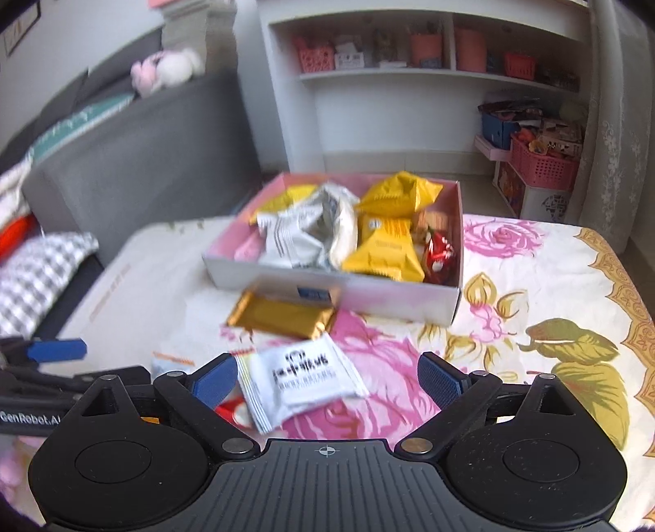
the box at (x=388, y=298) depth value = 25.0 centimeters
the gold packet at (x=282, y=315) camera depth = 28.2 centimeters
farthest of point (x=145, y=315) and the flowered cloth at (x=552, y=327) = Point (x=145, y=315)
measured depth of the white packet at (x=299, y=380) = 20.5 centimeters
